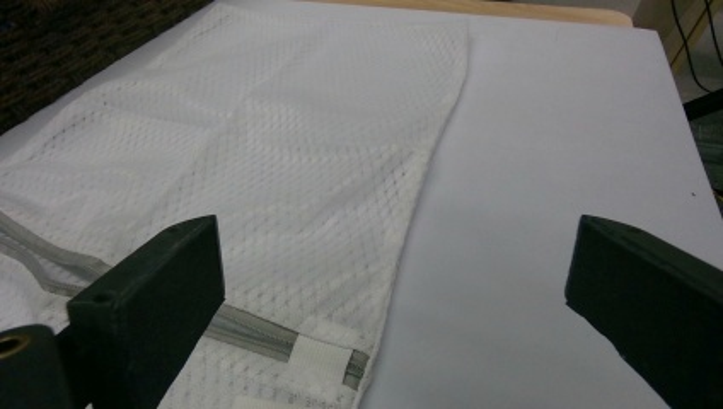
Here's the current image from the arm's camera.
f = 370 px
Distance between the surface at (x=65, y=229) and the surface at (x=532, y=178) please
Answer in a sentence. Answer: The distance of the surface at (x=65, y=229) from the surface at (x=532, y=178) is about 26.9 centimeters.
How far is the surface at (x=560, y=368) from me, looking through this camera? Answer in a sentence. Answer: The picture puts the surface at (x=560, y=368) at a depth of 14.4 centimeters.
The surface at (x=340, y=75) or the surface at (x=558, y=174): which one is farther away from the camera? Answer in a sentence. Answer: In terms of distance to the camera, between the surface at (x=340, y=75) and the surface at (x=558, y=174) the larger belongs to the surface at (x=340, y=75).
